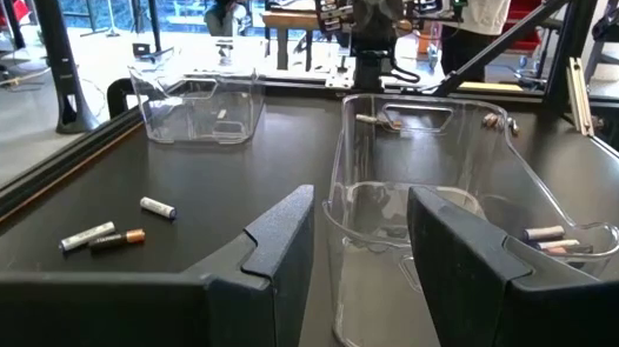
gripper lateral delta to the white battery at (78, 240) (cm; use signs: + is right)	-22.9
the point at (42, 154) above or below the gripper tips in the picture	above
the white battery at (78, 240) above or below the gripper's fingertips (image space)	below
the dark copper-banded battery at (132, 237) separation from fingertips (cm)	29.9
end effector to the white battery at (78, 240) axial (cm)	18.1
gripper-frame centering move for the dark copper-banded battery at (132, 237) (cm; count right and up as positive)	-18.5, -14.1
